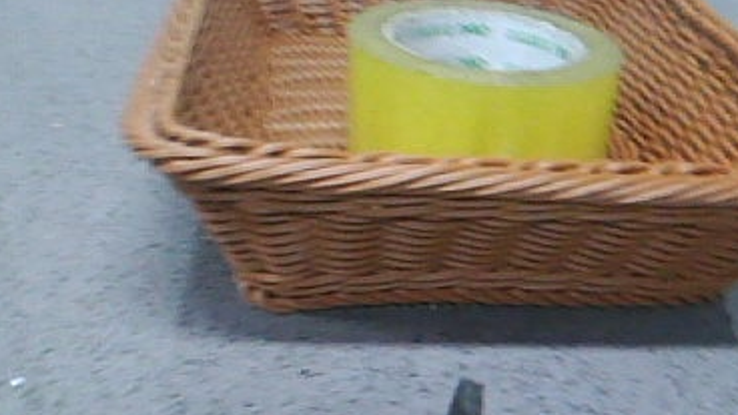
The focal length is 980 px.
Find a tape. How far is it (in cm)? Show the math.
Location: (454, 75)
Opposite edges: (352, 74), (617, 81)
Apparent size = √((617 - 352)² + (81 - 74)²) = 265 px
Physical size ≈ 10.2 cm
Depth = focal length × physical size / apparent size = 980 × 10.2 / 265 = 37.7 cm
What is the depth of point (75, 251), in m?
0.354
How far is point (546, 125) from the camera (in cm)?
36.4
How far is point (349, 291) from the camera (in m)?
0.323
